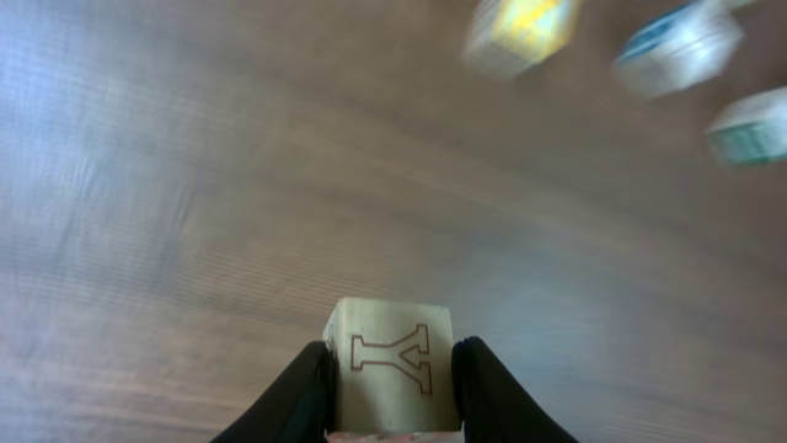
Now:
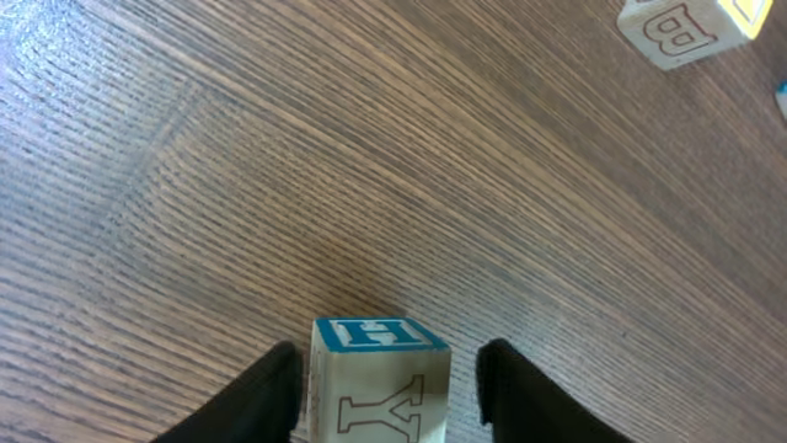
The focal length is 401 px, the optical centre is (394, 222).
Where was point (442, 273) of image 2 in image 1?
[373, 260]
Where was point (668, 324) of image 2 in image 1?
[553, 256]
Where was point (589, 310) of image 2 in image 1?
[487, 260]
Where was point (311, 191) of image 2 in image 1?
[275, 230]
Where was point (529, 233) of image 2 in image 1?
[430, 219]
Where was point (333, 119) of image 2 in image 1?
[278, 182]
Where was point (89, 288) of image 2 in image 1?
[162, 317]
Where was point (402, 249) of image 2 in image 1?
[343, 251]
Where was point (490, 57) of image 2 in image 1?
[375, 109]
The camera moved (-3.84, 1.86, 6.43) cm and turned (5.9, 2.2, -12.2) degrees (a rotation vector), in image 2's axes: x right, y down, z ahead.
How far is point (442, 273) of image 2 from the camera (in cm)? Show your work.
Same point in image 1: (373, 260)
Lens distortion: small
With the camera's turn undone = (373, 260) rotated by (-5.9, -2.2, 12.2) degrees = (345, 295)
Parallax in x = 345 - 442 = -97 px
Pixels from centre = 345 - 394 = -49 px
Depth = (focal length · move right - pixels from centre · move ahead) / parallax = (401 · (-3.84) - (-49) · 6.43) / (-97) = (-1539.84 - (-315.07)) / (-97) = -1224.77 / (-97) = 12.6 cm
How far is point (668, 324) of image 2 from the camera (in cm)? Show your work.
Same point in image 1: (553, 256)
Lens distortion: small
With the camera's turn undone = (553, 256) rotated by (-5.9, -2.2, 12.2) degrees = (523, 329)
Parallax in x = 523 - 668 = -145 px
Pixels from centre = 523 - 394 = 129 px
Depth = (focal length · move right - pixels from centre · move ahead) / parallax = (401 · (-3.84) - 129 · 6.43) / (-145) = (-1539.84 - 829.47) / (-145) = -2369.31 / (-145) = 16.3 cm
